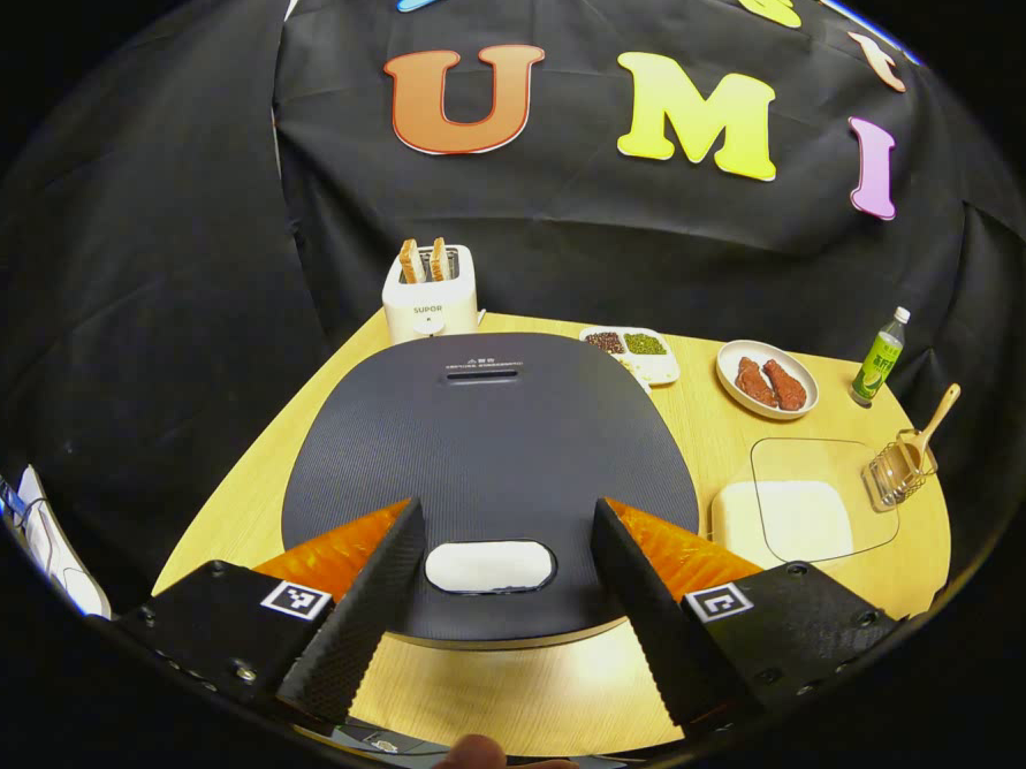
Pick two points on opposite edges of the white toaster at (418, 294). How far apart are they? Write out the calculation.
Physical size ≈ 11.1 cm
Edge pixels: (382, 300), (474, 286)
Apparent size = sqrt((474 - 382)^2 + (300 - 286)^2) = 93 px
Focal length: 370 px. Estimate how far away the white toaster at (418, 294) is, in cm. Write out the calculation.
Distance = focal length * physical size / apparent size = 370 * 11.1 / 93 = 44.2 cm
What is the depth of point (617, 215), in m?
0.61
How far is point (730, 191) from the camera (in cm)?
55.4
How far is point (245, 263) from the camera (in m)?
0.58
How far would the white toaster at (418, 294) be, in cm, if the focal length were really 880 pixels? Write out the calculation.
Distance = focal length * physical size / apparent size = 880 * 11.1 / 93 = 105.0 cm
